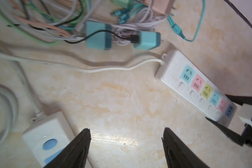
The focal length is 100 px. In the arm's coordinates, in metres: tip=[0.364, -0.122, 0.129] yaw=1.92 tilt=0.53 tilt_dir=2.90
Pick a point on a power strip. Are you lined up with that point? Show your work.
Power strip: pixel (195, 86)
Spot straight below the gripper: (107, 102)
Gap right in the picture ~ 0.222 m
Gap up in the picture ~ 0.028 m
Picture right, in the arm's axes = (cos(yaw), sin(yaw)) = (cos(1.92), sin(1.92)) = (-0.342, 0.940)
Picture up, in the arm's axes = (-sin(yaw), cos(yaw)) = (-0.940, -0.342)
Move = gap right * picture right + gap up * picture up = 0.222 * (-0.342, 0.940) + 0.028 * (-0.940, -0.342) = (-0.102, 0.199) m
Target = tip + move = (0.364, -0.122) + (-0.102, 0.199) = (0.262, 0.077) m
Length of the move = sqrt((-0.102)**2 + 0.199**2) = 0.224 m
Lined up (within 0.02 m)? 0.224 >= 0.02, so no
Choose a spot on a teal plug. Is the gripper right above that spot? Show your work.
Teal plug: pixel (147, 40)
Spot straight below the gripper: (107, 102)
Gap right in the picture ~ 0.073 m
Gap up in the picture ~ 0.118 m
Picture right, in the arm's axes = (cos(yaw), sin(yaw)) = (cos(1.92), sin(1.92)) = (-0.342, 0.940)
Picture up, in the arm's axes = (-sin(yaw), cos(yaw)) = (-0.940, -0.342)
Move = gap right * picture right + gap up * picture up = 0.073 * (-0.342, 0.940) + 0.118 * (-0.940, -0.342) = (-0.136, 0.028) m
Target = tip + move = (0.364, -0.122) + (-0.136, 0.028) = (0.228, -0.094) m
Length of the move = sqrt((-0.136)**2 + 0.028**2) = 0.139 m
Lined up (within 0.02 m)? 0.139 >= 0.02, so no
